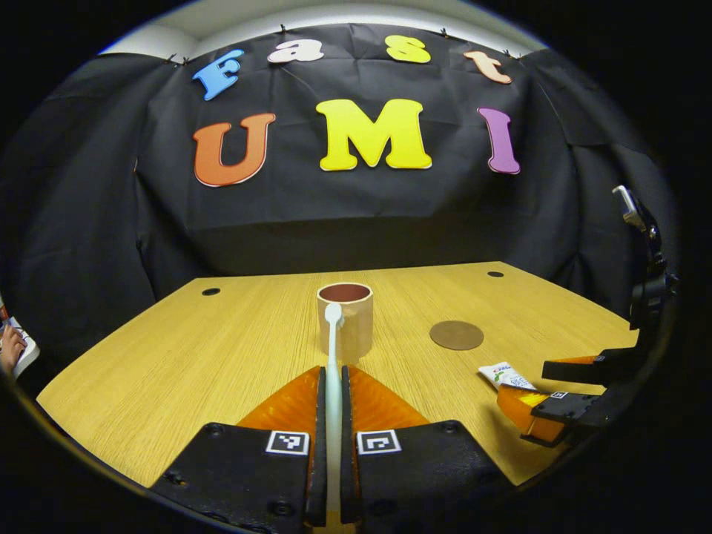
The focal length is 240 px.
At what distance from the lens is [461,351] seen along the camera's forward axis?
0.295 metres

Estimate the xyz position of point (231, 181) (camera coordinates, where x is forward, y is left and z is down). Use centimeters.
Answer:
(58.8, 36.0, -29.2)

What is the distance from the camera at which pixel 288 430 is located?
7.1 cm

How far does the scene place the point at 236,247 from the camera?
0.627m

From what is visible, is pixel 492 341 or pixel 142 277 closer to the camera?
pixel 492 341

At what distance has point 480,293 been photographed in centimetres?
47.9

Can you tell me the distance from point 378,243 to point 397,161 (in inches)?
11.28

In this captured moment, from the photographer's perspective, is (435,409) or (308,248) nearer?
(435,409)

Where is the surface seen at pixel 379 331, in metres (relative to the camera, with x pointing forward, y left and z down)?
(0.362, -0.038, 0.115)

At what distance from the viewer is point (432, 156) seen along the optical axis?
0.628 m

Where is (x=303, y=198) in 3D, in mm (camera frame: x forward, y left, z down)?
(625, 143, -219)

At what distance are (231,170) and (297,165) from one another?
200 mm

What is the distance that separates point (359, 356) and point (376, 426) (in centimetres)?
22.5

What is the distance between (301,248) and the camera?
65.1cm

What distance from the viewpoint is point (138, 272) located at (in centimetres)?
52.6

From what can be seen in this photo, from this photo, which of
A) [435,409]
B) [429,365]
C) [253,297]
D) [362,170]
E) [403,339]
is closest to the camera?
[435,409]

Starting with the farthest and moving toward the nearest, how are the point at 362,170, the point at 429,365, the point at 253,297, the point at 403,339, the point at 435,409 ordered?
the point at 362,170 > the point at 253,297 > the point at 403,339 > the point at 429,365 > the point at 435,409

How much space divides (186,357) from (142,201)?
0.648 metres

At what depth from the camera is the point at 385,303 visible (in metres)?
0.458

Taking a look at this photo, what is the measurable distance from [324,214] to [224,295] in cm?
35.7

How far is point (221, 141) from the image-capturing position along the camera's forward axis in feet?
1.819

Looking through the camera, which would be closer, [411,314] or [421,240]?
[411,314]

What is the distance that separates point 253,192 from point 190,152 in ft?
0.969
